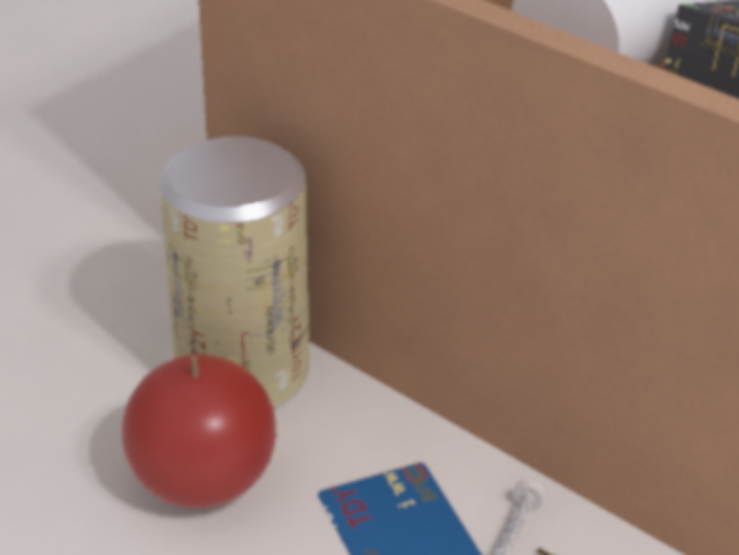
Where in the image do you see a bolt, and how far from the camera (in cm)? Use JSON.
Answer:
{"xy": [526, 500], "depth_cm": 74.8}

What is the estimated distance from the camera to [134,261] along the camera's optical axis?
0.903 metres

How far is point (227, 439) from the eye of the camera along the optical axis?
71.9cm

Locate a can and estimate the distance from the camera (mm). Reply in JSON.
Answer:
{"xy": [240, 259], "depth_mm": 744}

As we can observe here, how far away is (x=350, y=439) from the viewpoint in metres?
0.793

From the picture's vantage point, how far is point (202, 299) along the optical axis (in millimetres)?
761

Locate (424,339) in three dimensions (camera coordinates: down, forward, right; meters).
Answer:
(0.029, 0.787, 0.026)

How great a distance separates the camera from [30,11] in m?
1.126

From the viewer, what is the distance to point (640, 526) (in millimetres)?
747

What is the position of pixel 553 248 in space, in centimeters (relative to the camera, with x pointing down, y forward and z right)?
(-1.2, 70.0, 7.7)

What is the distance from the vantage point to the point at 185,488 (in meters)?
0.724

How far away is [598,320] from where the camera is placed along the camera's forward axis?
0.703 meters
